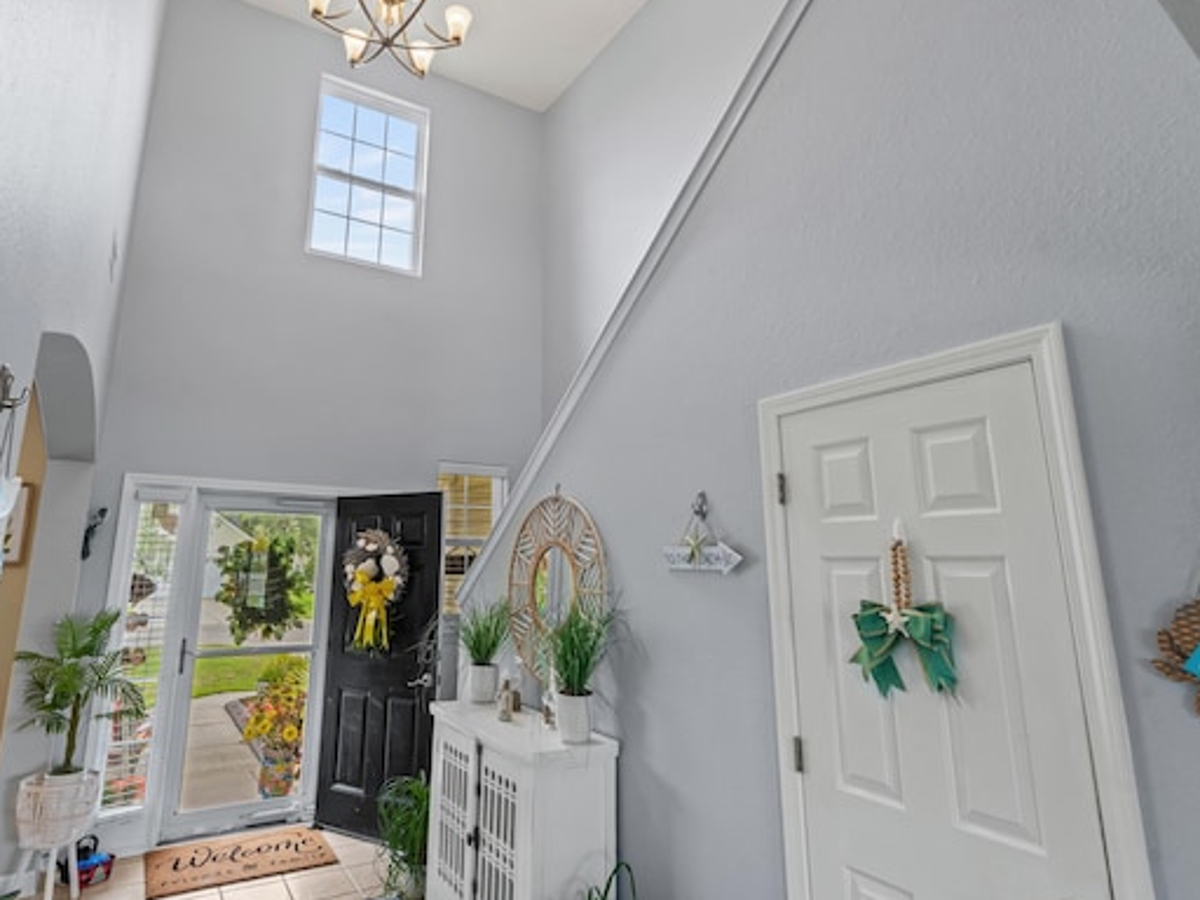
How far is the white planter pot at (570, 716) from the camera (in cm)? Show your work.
Edges: (572, 694), (572, 745)
Actual size: about 18.4 cm
Size in pixels = 745 - 694 = 51 px
Focal length: about 700 px
Depth = focal length * actual size / size in pixels = 700 * 18.4 / 51 = 252.5 cm
